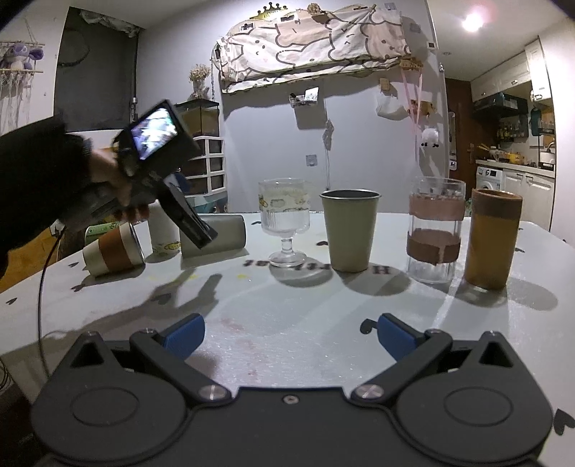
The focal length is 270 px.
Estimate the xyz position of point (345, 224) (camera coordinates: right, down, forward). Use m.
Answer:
(0.065, -0.031, 0.332)

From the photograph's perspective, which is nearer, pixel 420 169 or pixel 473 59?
pixel 420 169

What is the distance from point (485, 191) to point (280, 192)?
280 millimetres

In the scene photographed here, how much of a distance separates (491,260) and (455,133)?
3167mm

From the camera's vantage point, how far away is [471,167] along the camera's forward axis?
2601 mm

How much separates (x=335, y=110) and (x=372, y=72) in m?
0.27

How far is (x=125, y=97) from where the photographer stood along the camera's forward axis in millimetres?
1231

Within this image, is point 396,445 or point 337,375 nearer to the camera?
point 396,445

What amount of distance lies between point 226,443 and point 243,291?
0.29 m

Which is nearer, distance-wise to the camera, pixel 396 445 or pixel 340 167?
pixel 396 445

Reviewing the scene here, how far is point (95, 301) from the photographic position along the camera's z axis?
0.980 ft

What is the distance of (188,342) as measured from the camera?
0.361 feet

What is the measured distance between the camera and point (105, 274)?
0.38 m

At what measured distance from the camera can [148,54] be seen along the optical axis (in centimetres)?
120.3

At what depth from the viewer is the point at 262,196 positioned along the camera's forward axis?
362 millimetres

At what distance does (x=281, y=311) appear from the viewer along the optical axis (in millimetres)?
277

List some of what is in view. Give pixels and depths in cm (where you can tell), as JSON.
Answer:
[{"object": "green can", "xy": [102, 228]}, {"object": "brown-banded cup", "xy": [113, 248], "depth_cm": 36.3}, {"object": "tan cup", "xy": [494, 239], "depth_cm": 25.5}, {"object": "banded glass", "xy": [435, 230]}, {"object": "upside-down white cup", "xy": [163, 233], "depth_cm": 44.9}, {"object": "stemmed glass", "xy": [284, 222]}]

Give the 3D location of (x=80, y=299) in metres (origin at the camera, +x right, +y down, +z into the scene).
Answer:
(-0.317, 0.074, 0.300)
